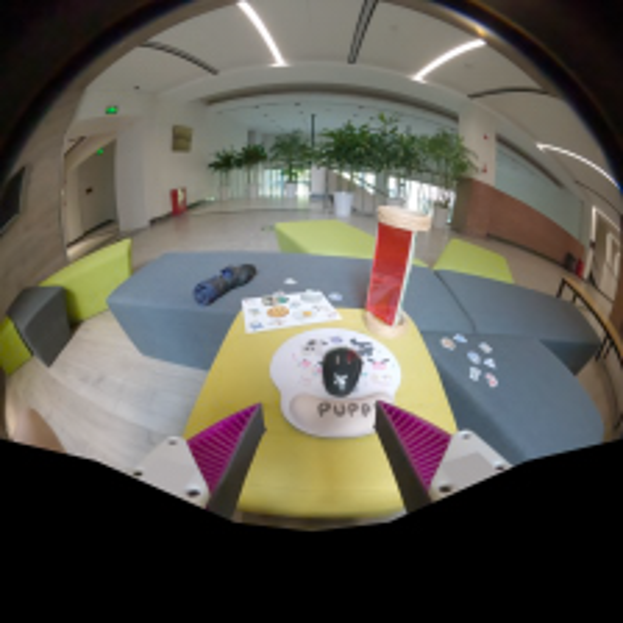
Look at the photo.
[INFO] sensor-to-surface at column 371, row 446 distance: 29cm.
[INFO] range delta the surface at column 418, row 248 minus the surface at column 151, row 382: 185cm.
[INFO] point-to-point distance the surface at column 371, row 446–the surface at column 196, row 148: 659cm.
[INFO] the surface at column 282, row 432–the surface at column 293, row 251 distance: 108cm.
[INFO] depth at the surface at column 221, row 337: 73cm.
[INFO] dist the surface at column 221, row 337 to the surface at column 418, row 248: 264cm.
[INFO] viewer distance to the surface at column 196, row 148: 446cm.
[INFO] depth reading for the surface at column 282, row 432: 31cm.
